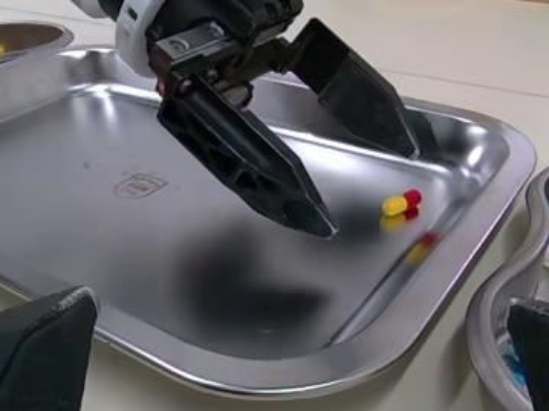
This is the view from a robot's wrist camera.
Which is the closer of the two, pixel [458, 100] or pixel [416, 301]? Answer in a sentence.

Measured from the camera, the closer of pixel [458, 100] and pixel [416, 301] is pixel [416, 301].

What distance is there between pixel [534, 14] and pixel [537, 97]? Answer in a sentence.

Pixel [534, 14] and pixel [537, 97] sit about 22.0cm from each other.

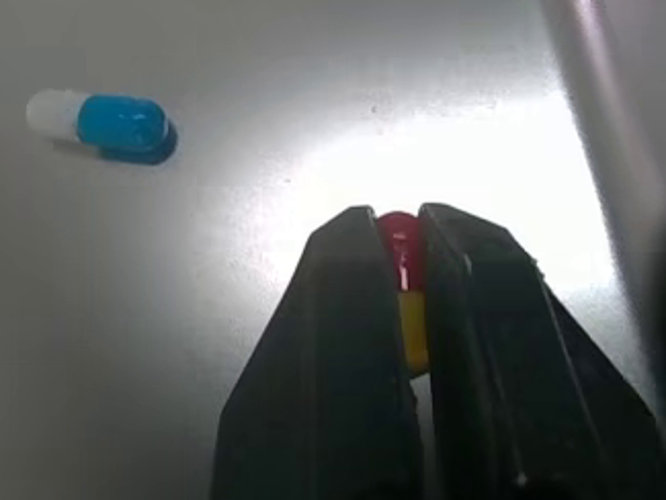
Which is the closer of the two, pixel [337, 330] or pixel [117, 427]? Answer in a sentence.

Measured from the camera, the closer of pixel [337, 330] and pixel [117, 427] is pixel [337, 330].

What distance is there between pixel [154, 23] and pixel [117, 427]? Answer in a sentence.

Pixel [154, 23] and pixel [117, 427] sit about 6.0cm from each other.

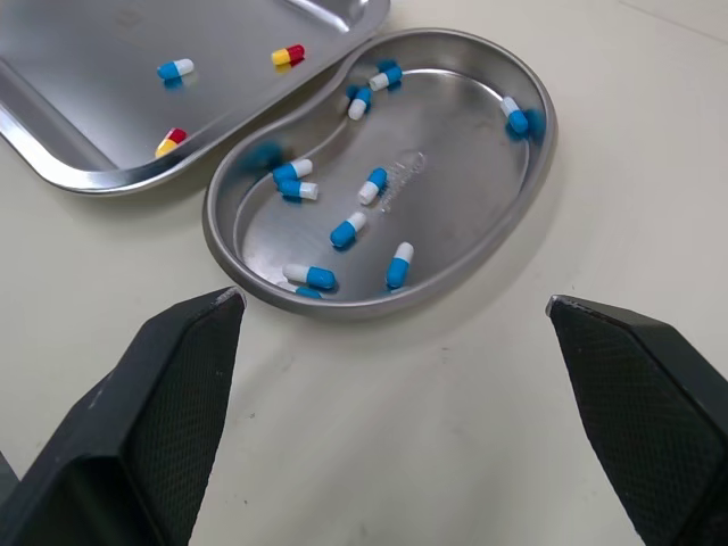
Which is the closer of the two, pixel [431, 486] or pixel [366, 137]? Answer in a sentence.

Measured from the camera, the closer of pixel [431, 486] and pixel [366, 137] is pixel [431, 486].

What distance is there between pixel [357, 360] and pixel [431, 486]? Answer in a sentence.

Pixel [357, 360] and pixel [431, 486] sit about 5.1cm from each other.

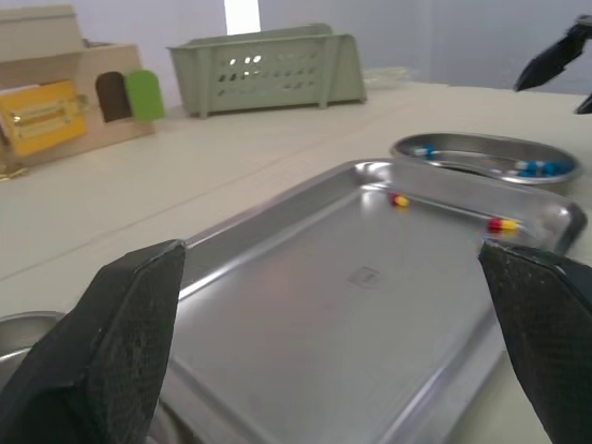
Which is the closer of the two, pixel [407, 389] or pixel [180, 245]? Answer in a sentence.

Measured from the camera, the closer of pixel [407, 389] and pixel [180, 245] is pixel [180, 245].

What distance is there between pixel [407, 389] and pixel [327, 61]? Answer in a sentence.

Pixel [407, 389] and pixel [327, 61] sit about 56.7cm from each other.

